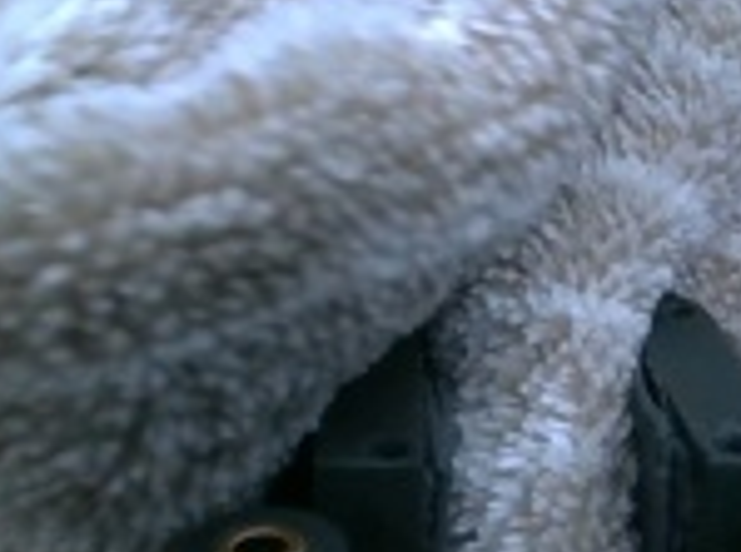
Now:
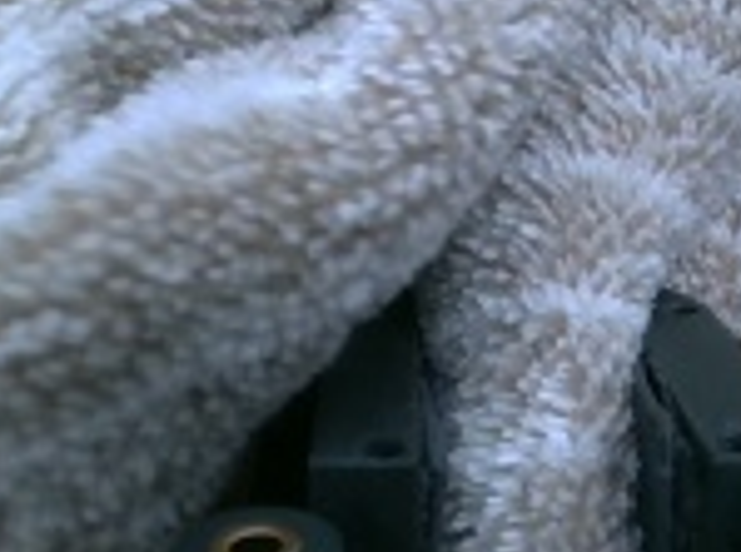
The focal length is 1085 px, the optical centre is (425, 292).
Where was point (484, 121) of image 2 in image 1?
moved
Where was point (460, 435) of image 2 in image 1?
moved
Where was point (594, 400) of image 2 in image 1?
moved
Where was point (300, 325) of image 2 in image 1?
moved
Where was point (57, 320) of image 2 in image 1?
moved
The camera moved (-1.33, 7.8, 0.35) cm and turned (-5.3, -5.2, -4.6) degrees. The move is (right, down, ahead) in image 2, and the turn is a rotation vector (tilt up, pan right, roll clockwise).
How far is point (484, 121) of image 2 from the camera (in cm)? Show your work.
Match in image 1: it moved, so can't triangulate
Estimated depth: about 8.3 cm
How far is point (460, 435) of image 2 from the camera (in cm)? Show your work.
Match in image 1: it moved, so can't triangulate
Estimated depth: about 8.5 cm
